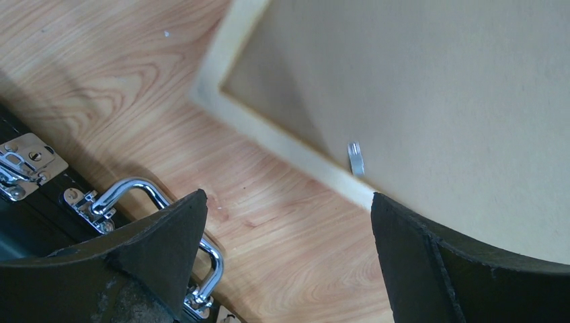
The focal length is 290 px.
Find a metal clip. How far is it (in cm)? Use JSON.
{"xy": [32, 164], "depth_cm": 15.8}
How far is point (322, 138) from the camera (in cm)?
19.5
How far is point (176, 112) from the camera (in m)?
0.184
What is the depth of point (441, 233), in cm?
9.3
